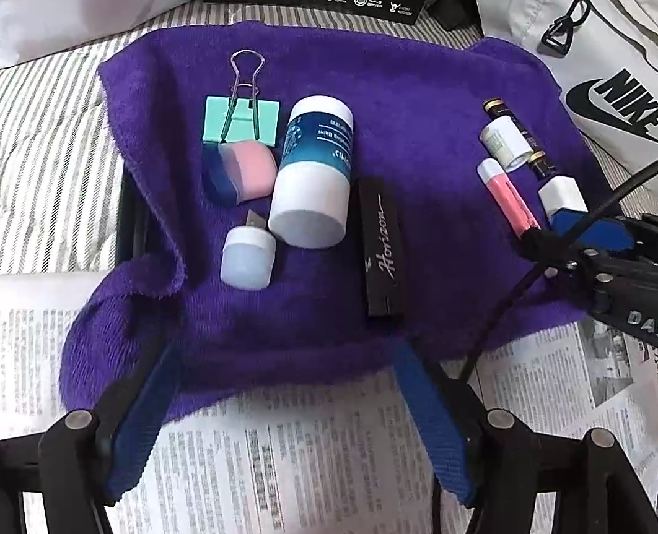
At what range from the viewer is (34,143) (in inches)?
7.02

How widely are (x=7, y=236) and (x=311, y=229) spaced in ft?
0.558

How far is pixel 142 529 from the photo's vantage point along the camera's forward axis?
0.122 m

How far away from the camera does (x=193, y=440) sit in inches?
5.78

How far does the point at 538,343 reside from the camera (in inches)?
8.24

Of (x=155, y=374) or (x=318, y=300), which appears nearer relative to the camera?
(x=155, y=374)

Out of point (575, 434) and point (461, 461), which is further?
point (575, 434)

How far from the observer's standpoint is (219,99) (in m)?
0.189

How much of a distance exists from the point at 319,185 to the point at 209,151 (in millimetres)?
64

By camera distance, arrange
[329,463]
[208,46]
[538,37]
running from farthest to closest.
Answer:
1. [538,37]
2. [208,46]
3. [329,463]

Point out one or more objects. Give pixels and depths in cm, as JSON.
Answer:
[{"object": "white-and-blue bottle", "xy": [313, 172], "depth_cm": 16.7}, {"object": "small white jar", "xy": [246, 257], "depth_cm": 15.9}, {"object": "purple towel", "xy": [420, 111], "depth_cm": 25.5}, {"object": "black Horizon bar", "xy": [380, 247], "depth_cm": 18.7}, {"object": "pink-and-blue eraser", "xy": [237, 177], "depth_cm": 17.5}, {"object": "mint binder clip", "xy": [239, 117], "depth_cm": 19.5}]

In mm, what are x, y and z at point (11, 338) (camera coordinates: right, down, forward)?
(-151, 38, 134)

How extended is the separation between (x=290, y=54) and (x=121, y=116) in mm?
121

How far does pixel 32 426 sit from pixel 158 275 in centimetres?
9.8

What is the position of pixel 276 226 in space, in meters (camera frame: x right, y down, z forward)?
(-0.024, -0.018, 0.170)

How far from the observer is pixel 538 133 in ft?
0.926

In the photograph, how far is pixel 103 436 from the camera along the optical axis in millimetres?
64

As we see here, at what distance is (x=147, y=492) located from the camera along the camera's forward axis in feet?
0.430
